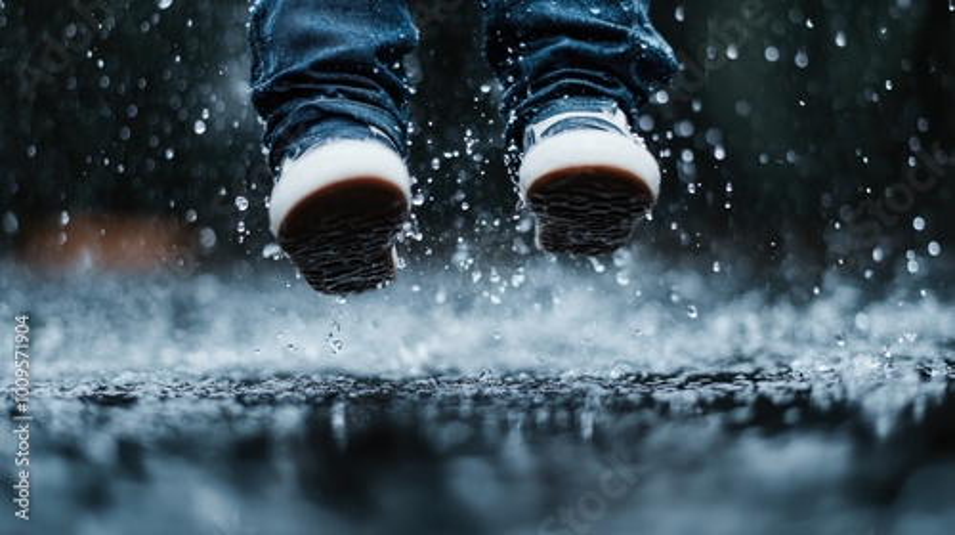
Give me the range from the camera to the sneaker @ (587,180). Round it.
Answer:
Maybe 1.2 metres.
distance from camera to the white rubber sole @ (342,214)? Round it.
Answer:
That's 1.2 metres.
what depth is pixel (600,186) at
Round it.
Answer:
Depth: 1.2 metres.
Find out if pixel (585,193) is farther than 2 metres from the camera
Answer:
No.
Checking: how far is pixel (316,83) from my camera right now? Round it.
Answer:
Looks like 1.3 metres.
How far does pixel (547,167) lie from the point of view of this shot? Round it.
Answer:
I'd estimate 1.2 metres.
